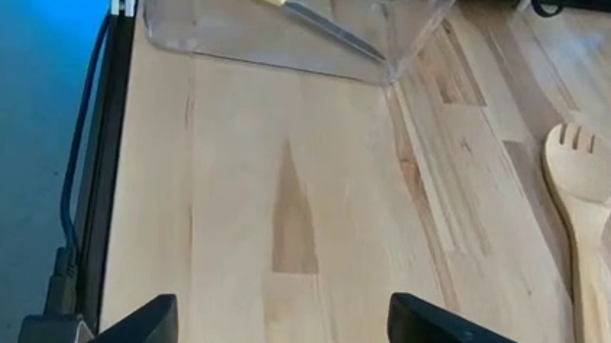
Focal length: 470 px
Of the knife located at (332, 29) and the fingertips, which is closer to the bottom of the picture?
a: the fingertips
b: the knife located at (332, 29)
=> a
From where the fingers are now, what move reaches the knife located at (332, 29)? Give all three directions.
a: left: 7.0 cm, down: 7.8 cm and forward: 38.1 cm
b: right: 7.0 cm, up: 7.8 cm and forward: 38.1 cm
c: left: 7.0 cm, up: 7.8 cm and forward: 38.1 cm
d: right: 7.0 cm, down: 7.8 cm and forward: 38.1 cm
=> b
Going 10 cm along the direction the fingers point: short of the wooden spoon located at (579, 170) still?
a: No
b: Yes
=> b
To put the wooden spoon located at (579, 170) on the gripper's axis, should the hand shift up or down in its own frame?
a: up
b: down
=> b
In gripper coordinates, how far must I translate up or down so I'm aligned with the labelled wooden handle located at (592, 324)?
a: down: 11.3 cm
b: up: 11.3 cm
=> a
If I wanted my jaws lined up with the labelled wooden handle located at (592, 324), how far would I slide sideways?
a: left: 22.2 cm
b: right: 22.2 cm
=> b
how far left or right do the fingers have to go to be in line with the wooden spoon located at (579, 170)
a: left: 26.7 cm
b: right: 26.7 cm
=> b
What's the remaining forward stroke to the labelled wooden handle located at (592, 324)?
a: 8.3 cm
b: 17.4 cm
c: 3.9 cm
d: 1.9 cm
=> b
